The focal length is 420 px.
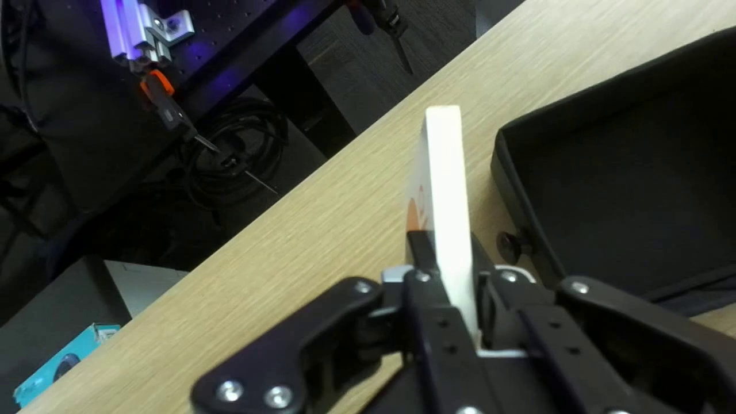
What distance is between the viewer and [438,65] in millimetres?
1139

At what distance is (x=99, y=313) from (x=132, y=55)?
384 mm

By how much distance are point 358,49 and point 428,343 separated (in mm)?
1278

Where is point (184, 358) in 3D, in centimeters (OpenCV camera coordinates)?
(-15.1, 12.3, 34.6)

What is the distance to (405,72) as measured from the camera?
1191 millimetres

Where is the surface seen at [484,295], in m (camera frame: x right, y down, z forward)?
(0.036, 0.027, 0.131)

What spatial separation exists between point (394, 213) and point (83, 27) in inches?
18.95

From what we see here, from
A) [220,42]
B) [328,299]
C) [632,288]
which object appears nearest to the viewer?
[328,299]

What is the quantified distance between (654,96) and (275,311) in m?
0.318

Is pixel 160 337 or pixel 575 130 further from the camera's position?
pixel 160 337

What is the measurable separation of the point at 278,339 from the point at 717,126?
327 millimetres

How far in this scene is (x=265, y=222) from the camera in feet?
1.176

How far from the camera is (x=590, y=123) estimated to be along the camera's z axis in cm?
30.1

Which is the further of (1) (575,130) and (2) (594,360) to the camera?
(1) (575,130)

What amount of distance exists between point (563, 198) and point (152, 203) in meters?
0.878

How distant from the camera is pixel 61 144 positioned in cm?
49.5

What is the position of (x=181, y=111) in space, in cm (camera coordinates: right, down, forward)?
(-19.7, -10.3, 44.7)

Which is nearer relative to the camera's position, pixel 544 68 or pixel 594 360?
pixel 594 360

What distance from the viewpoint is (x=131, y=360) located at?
358mm

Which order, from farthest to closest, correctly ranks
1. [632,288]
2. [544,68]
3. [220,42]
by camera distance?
[220,42] > [544,68] > [632,288]

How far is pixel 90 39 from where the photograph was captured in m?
0.519

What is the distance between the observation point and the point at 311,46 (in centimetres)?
131.4

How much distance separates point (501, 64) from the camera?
1.111 ft
